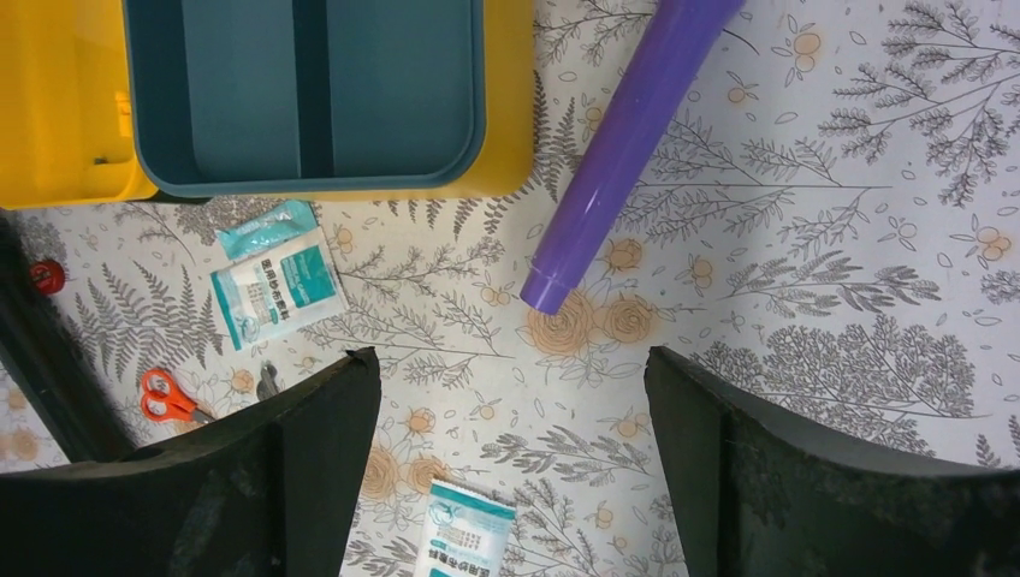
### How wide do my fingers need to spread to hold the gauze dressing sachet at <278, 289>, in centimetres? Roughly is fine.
6

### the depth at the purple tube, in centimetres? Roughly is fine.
26

